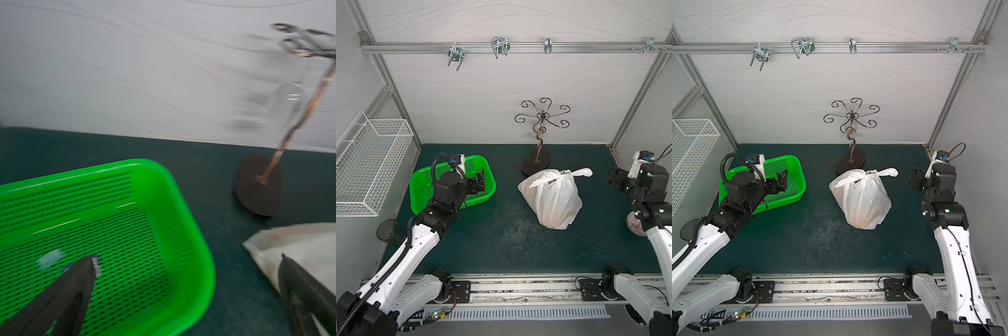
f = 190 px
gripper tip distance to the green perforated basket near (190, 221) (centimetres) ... 20.3
